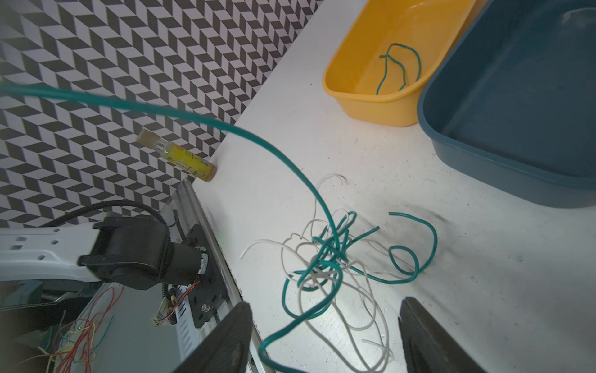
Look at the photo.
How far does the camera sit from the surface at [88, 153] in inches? 18.7 inches
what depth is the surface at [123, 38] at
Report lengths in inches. 17.1 inches
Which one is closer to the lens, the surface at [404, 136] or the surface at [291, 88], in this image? the surface at [404, 136]
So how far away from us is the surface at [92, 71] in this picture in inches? 16.9 inches
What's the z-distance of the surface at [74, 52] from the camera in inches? 16.0 inches
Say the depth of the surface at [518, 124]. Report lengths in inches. 8.3 inches
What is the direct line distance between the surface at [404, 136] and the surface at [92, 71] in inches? 24.5 inches
